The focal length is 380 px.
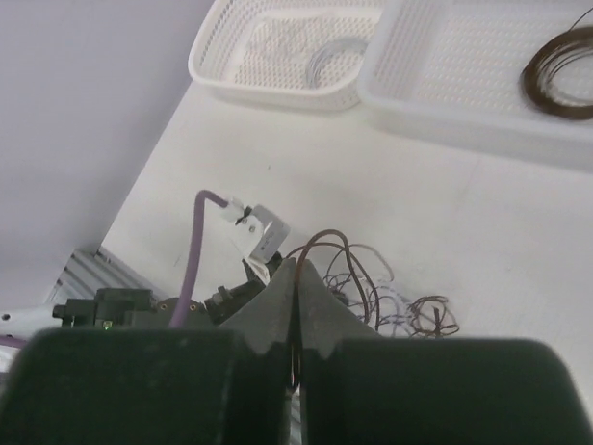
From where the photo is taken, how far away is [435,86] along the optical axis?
1.798 feet

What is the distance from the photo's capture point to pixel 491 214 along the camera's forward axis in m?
0.47

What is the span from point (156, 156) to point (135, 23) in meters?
0.25

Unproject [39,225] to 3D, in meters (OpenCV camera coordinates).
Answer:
(-0.487, 0.006, 0.715)

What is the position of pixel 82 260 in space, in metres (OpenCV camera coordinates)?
(-0.438, 0.077, 0.774)

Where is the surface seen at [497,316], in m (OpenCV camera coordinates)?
(0.232, 0.108, 0.431)

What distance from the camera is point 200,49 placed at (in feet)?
2.27

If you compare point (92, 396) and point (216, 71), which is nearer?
point (92, 396)

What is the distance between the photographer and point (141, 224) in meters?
0.72

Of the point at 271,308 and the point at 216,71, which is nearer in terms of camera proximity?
the point at 271,308

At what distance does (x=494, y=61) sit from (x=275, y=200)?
1.223 feet

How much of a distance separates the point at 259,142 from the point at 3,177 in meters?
0.44

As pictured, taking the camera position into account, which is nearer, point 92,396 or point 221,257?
point 92,396

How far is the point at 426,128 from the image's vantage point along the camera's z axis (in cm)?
51.4

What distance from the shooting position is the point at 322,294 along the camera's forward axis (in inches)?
4.10

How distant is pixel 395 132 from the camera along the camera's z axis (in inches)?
22.03

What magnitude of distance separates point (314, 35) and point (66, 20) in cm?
42.0

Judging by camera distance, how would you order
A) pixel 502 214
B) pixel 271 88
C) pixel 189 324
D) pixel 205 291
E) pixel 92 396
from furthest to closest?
pixel 205 291
pixel 271 88
pixel 502 214
pixel 189 324
pixel 92 396

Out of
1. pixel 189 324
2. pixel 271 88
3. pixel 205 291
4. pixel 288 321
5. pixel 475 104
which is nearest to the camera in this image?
pixel 288 321

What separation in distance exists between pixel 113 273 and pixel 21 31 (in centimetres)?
42.4

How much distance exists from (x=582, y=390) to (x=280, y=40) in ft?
2.26

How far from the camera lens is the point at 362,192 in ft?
1.81

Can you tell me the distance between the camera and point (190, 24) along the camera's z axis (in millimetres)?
810
